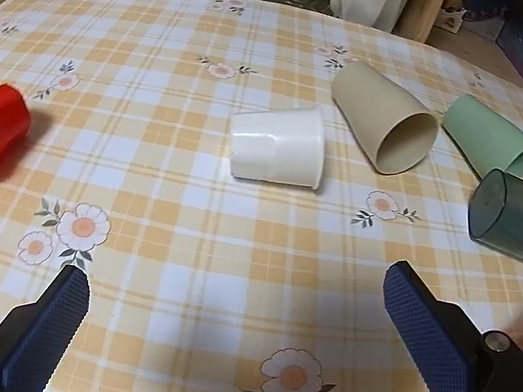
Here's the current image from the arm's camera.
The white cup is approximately 67 millimetres in width.
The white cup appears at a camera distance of 257 millimetres.
